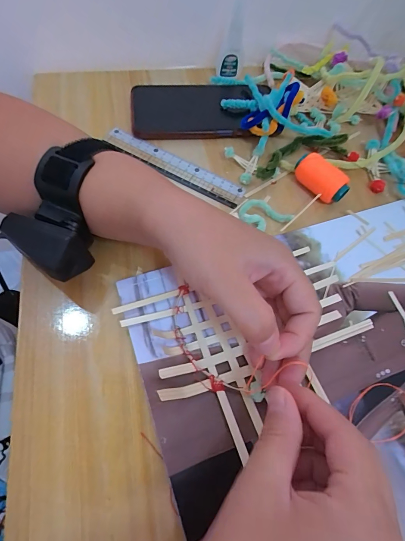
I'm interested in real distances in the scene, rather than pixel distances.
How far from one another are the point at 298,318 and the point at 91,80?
367 mm

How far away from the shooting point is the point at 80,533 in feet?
0.61

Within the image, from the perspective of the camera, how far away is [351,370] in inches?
9.13

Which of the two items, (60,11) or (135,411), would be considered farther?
(60,11)

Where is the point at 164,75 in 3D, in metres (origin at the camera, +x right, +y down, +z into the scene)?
(-0.046, -0.236, 0.371)

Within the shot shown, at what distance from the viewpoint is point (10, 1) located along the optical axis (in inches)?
13.63

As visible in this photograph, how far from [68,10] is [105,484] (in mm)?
443

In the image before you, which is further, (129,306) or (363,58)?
(363,58)

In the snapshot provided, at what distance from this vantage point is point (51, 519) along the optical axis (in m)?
0.19

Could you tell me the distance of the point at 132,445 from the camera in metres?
0.21

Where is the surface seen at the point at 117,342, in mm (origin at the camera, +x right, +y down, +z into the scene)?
(-65, 55, 233)

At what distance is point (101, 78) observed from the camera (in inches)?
14.43

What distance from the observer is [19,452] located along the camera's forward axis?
202 millimetres

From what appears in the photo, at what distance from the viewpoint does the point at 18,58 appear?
404 mm

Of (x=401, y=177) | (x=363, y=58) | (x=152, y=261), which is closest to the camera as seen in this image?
(x=152, y=261)

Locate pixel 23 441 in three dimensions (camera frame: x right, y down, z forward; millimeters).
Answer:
(-120, 114, 204)

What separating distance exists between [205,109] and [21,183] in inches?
9.10

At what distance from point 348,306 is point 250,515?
0.18 meters

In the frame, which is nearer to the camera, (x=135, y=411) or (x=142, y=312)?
(x=135, y=411)

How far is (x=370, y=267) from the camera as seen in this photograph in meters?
0.27

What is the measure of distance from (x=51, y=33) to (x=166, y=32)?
0.15m

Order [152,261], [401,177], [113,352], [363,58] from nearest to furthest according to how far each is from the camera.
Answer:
[113,352] → [152,261] → [401,177] → [363,58]

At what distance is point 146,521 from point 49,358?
125 mm
